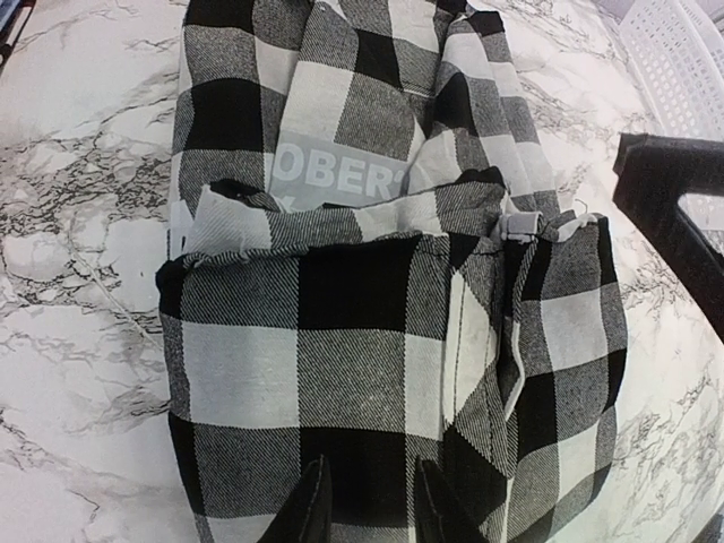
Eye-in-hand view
Q1. How much approach distance remains between the fingertips and the white lettering seen at (347, 163)? In centimetres, please. Reply in plain English.
A1. Along the gripper's pointing direction, the white lettering seen at (347, 163) lies ahead of the fingertips by 11cm.

Q2. For this frame, decide whether the end effector is aligned with the cloth seen at (386, 333) to within 2.7cm. Answer yes or no.
A2. Yes

Q3. Ignoring left-right and up-down, how far ahead of the fingers along the approach axis is the cloth seen at (386, 333)? In centimetres, please. Reply in plain English.
A3. Along where the gripper points, the separation between its tips and the cloth seen at (386, 333) is 6cm.

